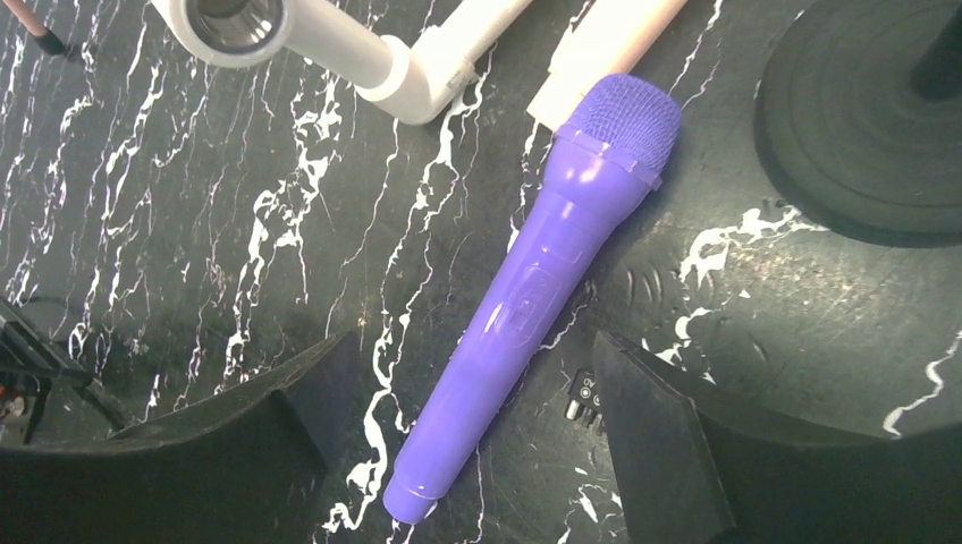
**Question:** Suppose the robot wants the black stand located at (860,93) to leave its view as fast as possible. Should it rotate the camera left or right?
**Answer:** left

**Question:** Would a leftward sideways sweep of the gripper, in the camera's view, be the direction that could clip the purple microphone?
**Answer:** no

